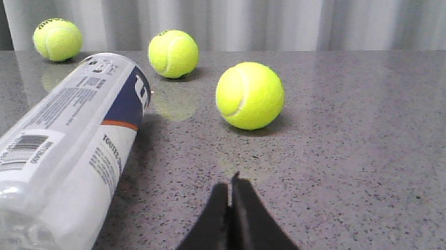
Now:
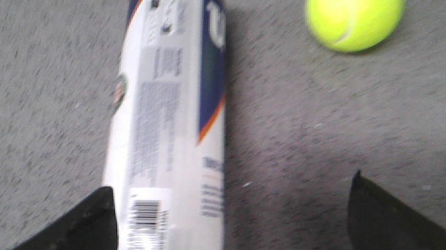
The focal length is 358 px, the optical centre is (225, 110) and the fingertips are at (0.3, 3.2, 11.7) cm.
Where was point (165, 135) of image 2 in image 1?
[72, 108]
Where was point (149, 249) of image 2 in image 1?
[21, 159]
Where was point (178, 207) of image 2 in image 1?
[65, 145]
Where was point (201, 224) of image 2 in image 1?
[85, 168]
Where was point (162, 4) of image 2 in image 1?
[98, 63]
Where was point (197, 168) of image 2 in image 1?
[96, 135]
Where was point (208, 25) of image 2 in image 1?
[134, 83]
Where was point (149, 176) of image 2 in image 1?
[46, 124]
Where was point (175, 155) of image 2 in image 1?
[77, 119]
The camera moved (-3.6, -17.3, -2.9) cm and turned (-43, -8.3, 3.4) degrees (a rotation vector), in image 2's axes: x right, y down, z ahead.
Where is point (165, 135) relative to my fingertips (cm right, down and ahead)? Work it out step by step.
Match in image 1: (72, 108)
Lens distortion: small
Without the rotation = (72, 108) rotated by (43, 8.3, -3.4) degrees = (82, -204)
Shift in y = -204 - 135 = -339 px
Pixels from centre = -204 - 110 = -314 px
Depth = (focal length · move down - pixels from centre · move ahead) / shift = (358 · (-17.3) - (-314) · (-2.9)) / (-339) = (-6193.4 - 910.6) / (-339) = -7104 / (-339) = 21.0 cm
Right of the camera = (x - centre x) · depth / focal length = (165 - 225) · 21.0 / 358 = -3.5 cm
Down from the camera = (y - centre y) · depth / focal length = (135 - 110) · 21.0 / 358 = 1.5 cm
From the fingertips = (right, down, depth) - fingertips = (-3.5, 1.5, 21.0) - (0.3, 3.2, 11.7) = (-3.8, -1.7, 9.3) cm
Is that point where the fingertips would close? no
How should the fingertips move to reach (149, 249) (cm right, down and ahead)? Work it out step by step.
Match in image 1: (21, 159)
Lens distortion: small
Without the rotation = (21, 159) rotated by (43, 8.3, -3.4) degrees = (51, -121)
Shift in y = -121 - 249 = -370 px
Pixels from centre = -121 - 110 = -231 px
Depth = (focal length · move down - pixels from centre · move ahead) / shift = (358 · (-17.3) - (-231) · (-2.9)) / (-370) = (-6193.4 - 669.9) / (-370) = -6863.3 / (-370) = 18.5 cm
Right of the camera = (x - centre x) · depth / focal length = (149 - 225) · 18.5 / 358 = -3.9 cm
Down from the camera = (y - centre y) · depth / focal length = (249 - 110) · 18.5 / 358 = 7.2 cm
From the fingertips = (right, down, depth) - fingertips = (-3.9, 7.2, 18.5) - (0.3, 3.2, 11.7) = (-4.2, 4.0, 6.8) cm
Is that point where the fingertips would close? no
